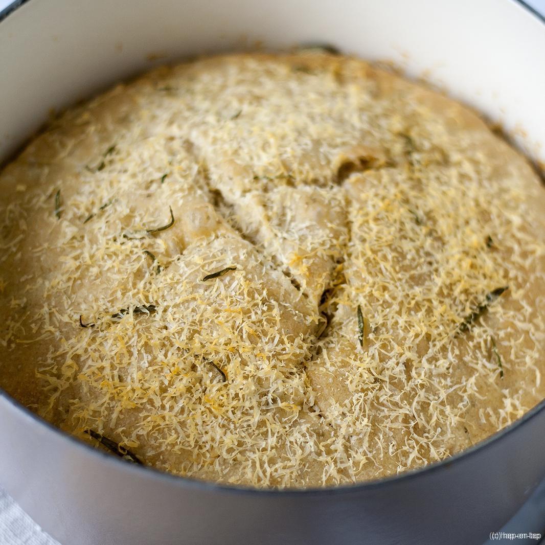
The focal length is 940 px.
The camera sees the rosemary sprig located at 114,447 at a depth of 37 cm.
Along the camera's viewing axis, the spot at pixel 341,265 is 41 cm out.
Comparing how far the spot at pixel 63,353 and the spot at pixel 77,160 are from the camera, the nearer is the spot at pixel 63,353.
The distance between the camera and the spot at pixel 110,151 comes out to 46 cm.
